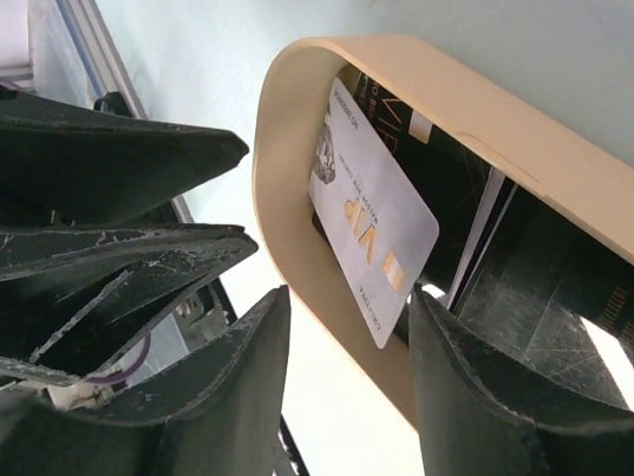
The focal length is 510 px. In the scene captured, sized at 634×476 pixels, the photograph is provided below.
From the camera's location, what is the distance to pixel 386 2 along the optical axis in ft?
0.586

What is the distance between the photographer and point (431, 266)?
15.8 centimetres

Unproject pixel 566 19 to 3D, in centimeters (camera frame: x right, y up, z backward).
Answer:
(6.6, 5.8, -13.0)

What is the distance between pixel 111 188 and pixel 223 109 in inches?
4.71

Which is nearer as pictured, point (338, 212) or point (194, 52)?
point (338, 212)

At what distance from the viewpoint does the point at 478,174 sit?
139 millimetres

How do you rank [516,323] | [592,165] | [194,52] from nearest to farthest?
[592,165]
[516,323]
[194,52]

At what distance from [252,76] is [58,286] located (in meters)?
0.150

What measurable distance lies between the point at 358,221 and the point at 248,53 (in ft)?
0.437

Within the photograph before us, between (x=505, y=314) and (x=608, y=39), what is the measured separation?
7.7 cm

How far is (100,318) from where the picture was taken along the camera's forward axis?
6.99 inches

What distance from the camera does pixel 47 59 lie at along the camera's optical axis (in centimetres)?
58.2

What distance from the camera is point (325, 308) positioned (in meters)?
0.193

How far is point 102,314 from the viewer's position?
176mm

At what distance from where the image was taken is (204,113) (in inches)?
12.66

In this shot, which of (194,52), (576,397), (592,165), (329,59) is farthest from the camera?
(194,52)

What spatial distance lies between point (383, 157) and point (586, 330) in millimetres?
77

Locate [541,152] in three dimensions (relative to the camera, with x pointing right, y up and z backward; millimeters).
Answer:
(53, 20, -115)

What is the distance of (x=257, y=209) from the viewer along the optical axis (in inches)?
7.61

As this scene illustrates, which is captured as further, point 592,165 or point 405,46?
point 405,46

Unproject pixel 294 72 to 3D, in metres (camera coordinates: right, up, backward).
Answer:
(-0.007, 0.053, -0.164)

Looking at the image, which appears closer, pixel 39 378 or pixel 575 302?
pixel 575 302

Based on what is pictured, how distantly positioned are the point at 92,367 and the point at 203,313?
0.241m
